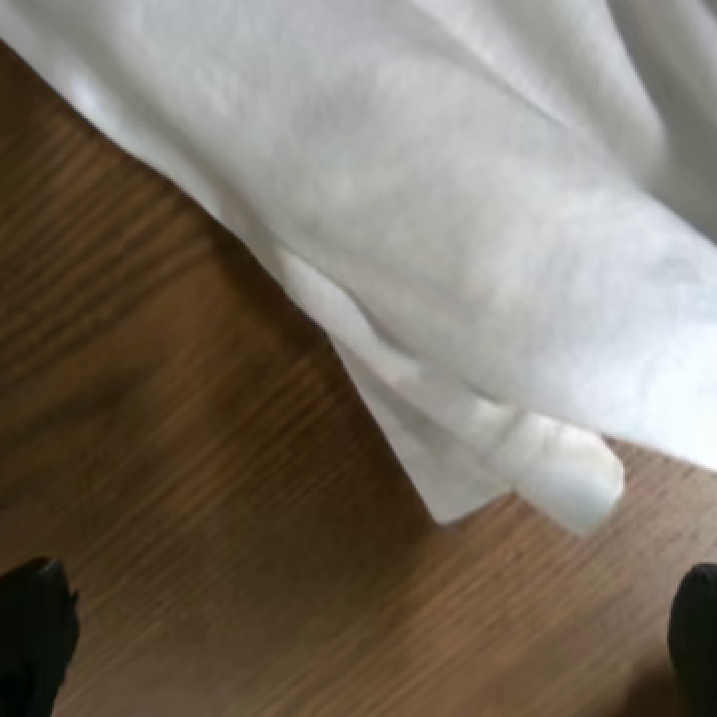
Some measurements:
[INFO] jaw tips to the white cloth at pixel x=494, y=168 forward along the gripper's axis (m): 0.023
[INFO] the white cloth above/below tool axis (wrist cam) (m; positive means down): -0.057
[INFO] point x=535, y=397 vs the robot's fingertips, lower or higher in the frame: higher
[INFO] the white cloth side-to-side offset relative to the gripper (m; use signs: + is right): 0.017
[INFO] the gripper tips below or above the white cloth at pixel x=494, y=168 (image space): below
